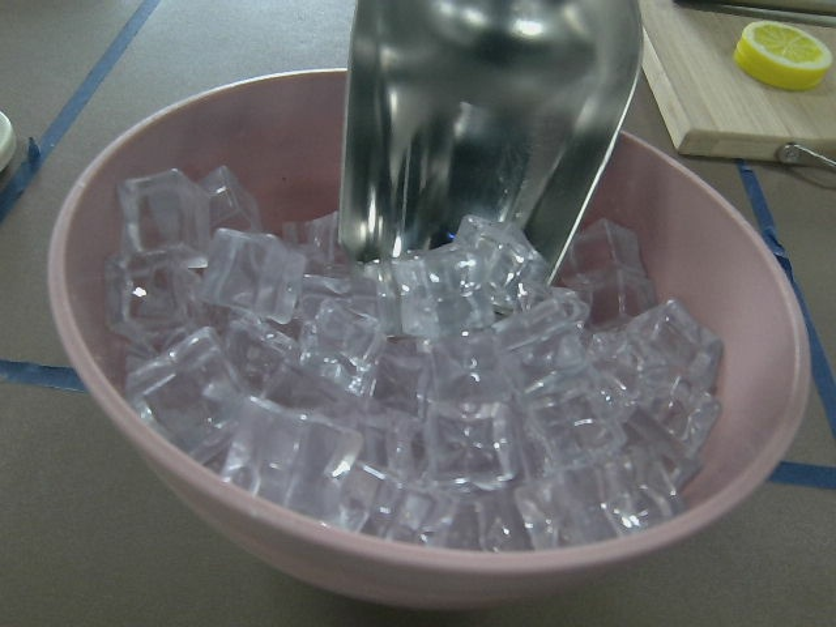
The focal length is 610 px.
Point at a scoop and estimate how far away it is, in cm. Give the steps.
Position in the image: (486, 105)
Edge pixels: (346, 121), (614, 140)
Span in the image = √((614 - 346)² + (140 - 121)²) = 269 px
Physical span ≈ 9.5 cm
Depth = focal length × physical span / span in the image = 610 × 9.5 / 269 = 21.5 cm
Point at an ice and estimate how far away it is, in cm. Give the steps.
Position in the image: (254, 273)
Edge pixels: (209, 260), (300, 285)
Span in the image = √((300 - 209)² + (285 - 260)²) = 94 px
Physical span ≈ 3.1 cm
Depth = focal length × physical span / span in the image = 610 × 3.1 / 94 = 20.1 cm
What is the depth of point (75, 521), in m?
0.212
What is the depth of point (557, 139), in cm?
22.2
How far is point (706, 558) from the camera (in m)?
0.226
